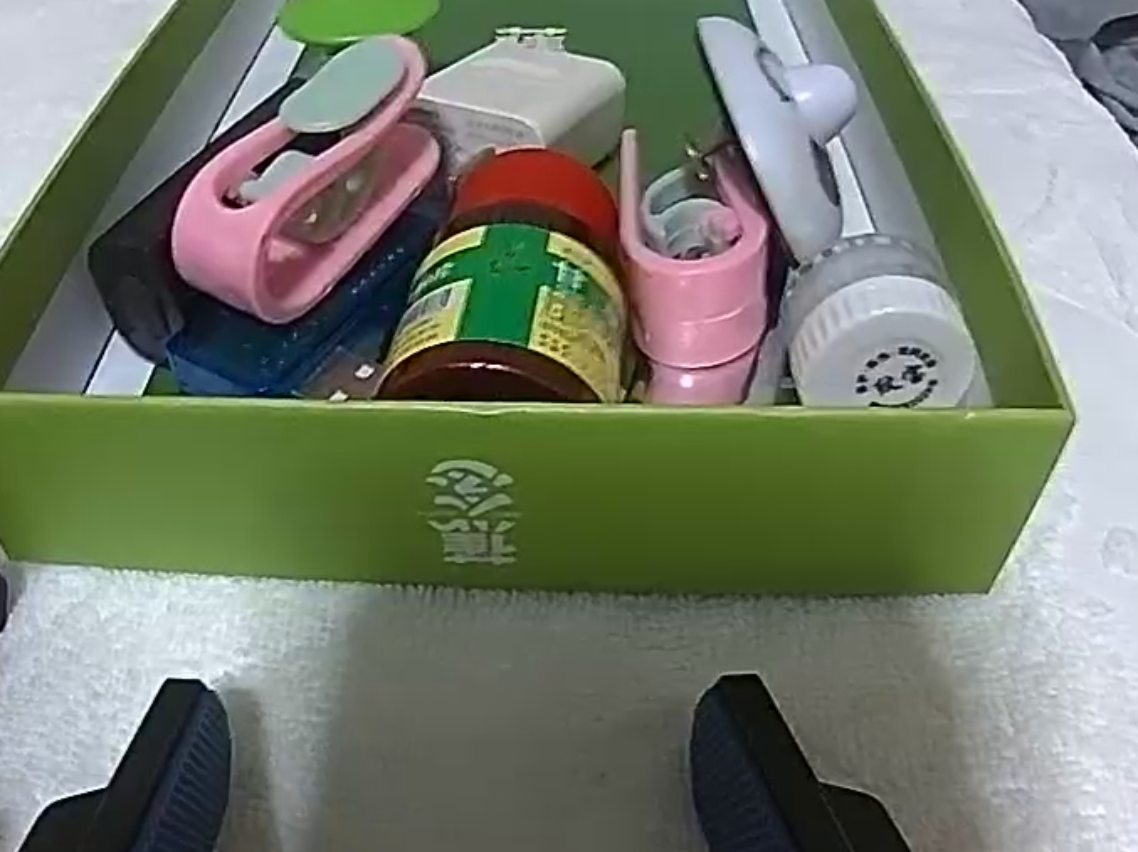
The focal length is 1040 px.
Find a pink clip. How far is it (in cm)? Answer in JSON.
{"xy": [695, 305], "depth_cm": 14.1}
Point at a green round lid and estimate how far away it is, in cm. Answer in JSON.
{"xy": [350, 9], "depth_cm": 20.2}
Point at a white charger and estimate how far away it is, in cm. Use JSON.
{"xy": [526, 91], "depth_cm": 18.4}
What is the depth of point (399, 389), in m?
0.13
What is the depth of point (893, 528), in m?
0.12
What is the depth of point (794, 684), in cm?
12.5
